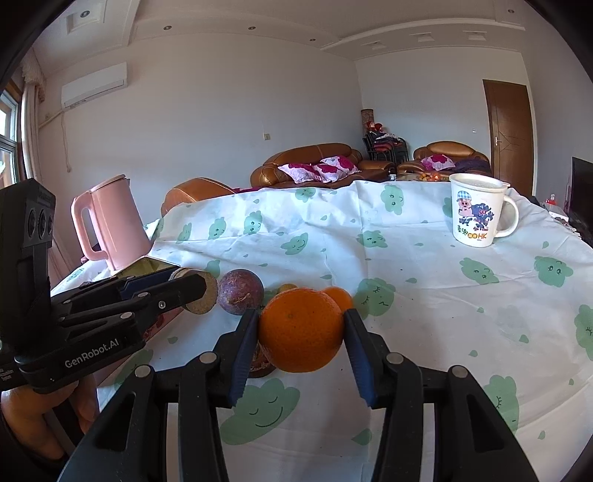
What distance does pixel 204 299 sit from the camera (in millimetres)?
154

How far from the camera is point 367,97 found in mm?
3683

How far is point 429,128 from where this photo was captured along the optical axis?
10.251 feet

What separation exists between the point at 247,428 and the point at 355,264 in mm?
208

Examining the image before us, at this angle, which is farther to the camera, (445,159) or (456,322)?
(445,159)

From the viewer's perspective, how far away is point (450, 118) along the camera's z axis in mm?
2740

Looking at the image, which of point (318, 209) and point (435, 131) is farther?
point (435, 131)

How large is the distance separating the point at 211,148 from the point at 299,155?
117.0 centimetres

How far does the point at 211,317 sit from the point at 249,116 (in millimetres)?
2972

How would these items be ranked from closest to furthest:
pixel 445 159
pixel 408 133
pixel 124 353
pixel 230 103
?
1. pixel 124 353
2. pixel 230 103
3. pixel 445 159
4. pixel 408 133

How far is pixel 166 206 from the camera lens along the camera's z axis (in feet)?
5.280

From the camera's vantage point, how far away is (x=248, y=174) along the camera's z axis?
8.895ft

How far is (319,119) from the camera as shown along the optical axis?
10.612 ft

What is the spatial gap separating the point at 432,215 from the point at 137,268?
522 mm

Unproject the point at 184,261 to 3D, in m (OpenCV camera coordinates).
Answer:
(-0.205, 0.011, 0.371)

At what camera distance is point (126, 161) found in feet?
5.526

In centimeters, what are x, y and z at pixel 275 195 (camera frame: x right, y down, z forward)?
(-4.9, -12.5, 46.3)

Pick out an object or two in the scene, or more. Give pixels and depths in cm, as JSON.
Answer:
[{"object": "round orange", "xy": [301, 330], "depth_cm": 10.1}]
